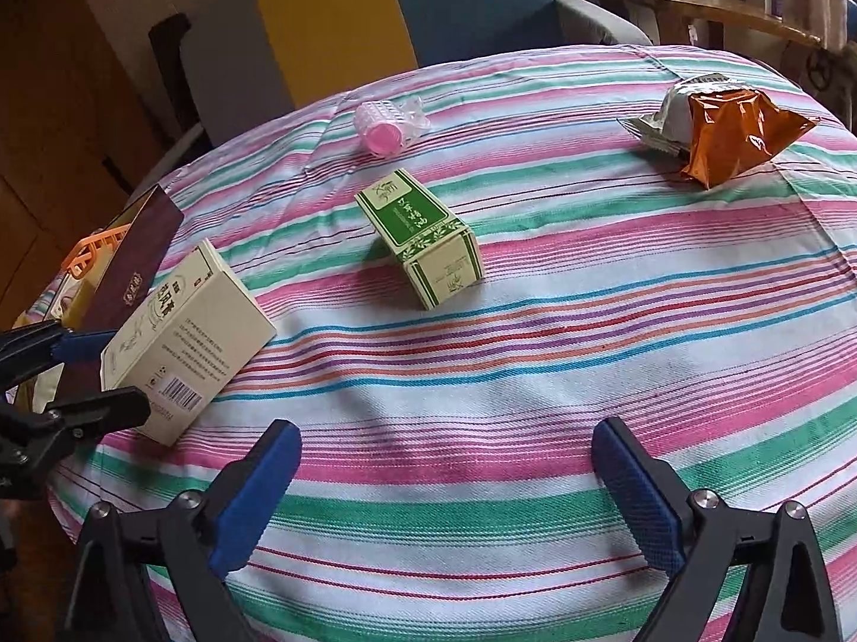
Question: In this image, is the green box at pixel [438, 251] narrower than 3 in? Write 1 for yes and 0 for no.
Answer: 1

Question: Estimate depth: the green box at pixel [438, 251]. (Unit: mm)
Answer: approximately 137 mm

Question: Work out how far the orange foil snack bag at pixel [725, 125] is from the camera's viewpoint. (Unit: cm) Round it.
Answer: approximately 12 cm

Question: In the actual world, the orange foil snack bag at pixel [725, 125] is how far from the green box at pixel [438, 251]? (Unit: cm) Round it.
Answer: approximately 16 cm

